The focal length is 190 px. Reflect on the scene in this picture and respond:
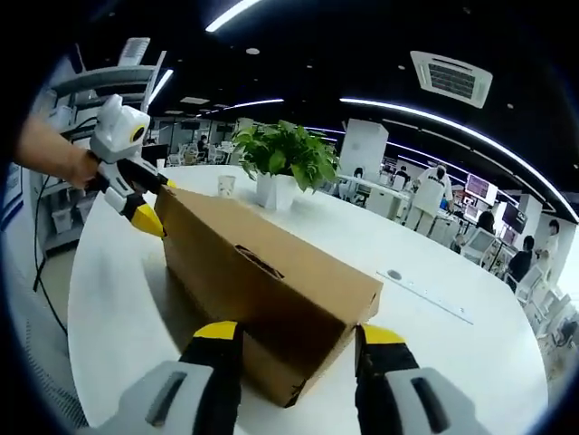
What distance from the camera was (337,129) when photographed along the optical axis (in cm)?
549.5

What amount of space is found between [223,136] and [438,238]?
687.3cm

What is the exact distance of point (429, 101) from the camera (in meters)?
2.219

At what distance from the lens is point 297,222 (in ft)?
1.930

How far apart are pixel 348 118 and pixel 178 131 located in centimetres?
575.3

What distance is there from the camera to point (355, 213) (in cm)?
86.1

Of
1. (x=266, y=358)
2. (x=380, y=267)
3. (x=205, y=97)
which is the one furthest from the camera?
(x=205, y=97)

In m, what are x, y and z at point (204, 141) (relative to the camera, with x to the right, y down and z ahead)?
(-3.210, -3.182, 5.429)

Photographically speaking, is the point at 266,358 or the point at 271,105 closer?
the point at 266,358

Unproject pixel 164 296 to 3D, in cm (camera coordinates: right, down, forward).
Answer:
(-19.2, 9.0, 21.5)

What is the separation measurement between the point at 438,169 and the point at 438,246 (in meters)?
2.023

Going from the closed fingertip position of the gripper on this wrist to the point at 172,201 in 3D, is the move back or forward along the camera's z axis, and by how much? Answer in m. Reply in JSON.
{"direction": "forward", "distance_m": 0.036}

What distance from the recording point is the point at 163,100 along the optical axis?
3.654 metres

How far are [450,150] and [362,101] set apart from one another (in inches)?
138.82

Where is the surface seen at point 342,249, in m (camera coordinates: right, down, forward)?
(0.115, 0.039, 0.478)

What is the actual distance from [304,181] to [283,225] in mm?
157

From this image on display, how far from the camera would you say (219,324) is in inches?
3.76

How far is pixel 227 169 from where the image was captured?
1367 mm

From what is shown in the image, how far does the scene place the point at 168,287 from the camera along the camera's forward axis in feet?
0.765

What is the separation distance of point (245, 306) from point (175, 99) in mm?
6738

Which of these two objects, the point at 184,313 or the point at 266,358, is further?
the point at 184,313

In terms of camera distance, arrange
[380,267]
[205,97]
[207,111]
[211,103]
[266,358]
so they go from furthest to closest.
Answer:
[207,111] → [211,103] → [205,97] → [380,267] → [266,358]

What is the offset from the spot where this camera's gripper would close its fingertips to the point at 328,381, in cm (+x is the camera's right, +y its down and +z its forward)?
(2.3, 10.7, 3.5)

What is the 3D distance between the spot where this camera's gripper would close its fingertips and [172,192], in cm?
18.5

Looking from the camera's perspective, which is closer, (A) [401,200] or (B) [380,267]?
(B) [380,267]

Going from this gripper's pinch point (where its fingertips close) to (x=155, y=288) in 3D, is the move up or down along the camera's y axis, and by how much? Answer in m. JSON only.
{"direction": "down", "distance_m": 0.027}

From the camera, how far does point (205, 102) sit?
453.6 centimetres
